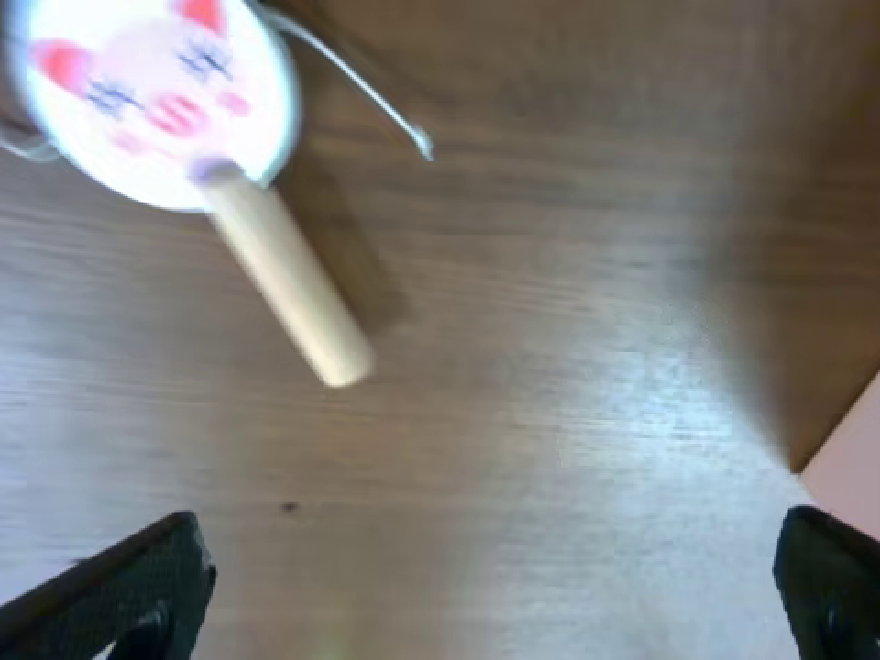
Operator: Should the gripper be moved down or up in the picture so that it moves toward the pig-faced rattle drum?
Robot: up
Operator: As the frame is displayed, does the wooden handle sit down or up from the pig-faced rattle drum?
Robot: down
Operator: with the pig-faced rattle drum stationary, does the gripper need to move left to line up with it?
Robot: yes
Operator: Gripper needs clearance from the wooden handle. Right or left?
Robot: right
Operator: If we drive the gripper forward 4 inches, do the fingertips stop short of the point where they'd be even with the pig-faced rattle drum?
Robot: no
